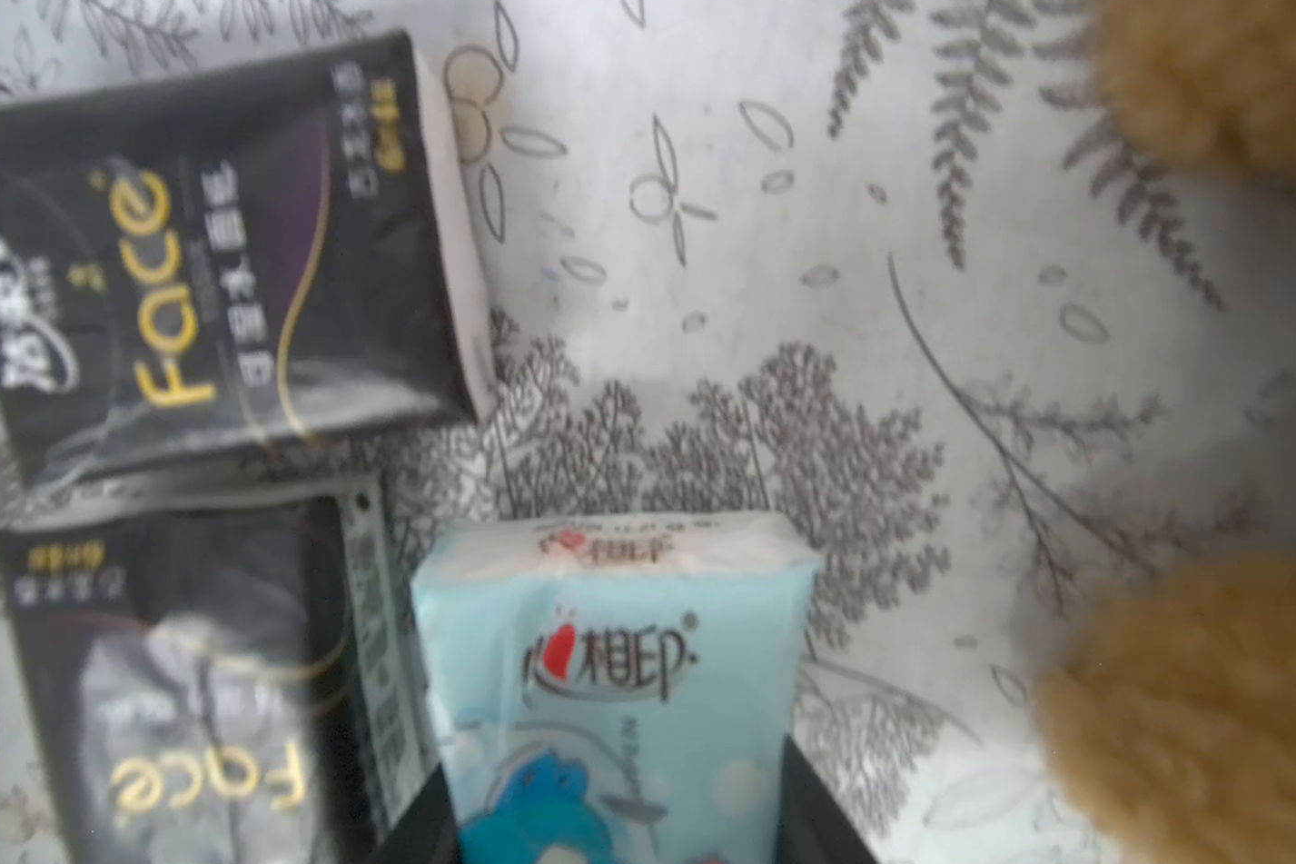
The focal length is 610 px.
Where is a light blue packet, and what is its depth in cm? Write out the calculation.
Location: (608, 636)
Edge pixels: (436, 736), (784, 736)
Size in pixels = 784 - 436 = 348 px
True size ≈ 4.4 cm
Distance from the camera = focal length * true size / size in pixels = 610 * 4.4 / 348 = 7.7 cm
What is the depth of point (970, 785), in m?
0.109
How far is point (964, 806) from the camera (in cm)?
11.0
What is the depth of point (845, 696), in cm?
10.7
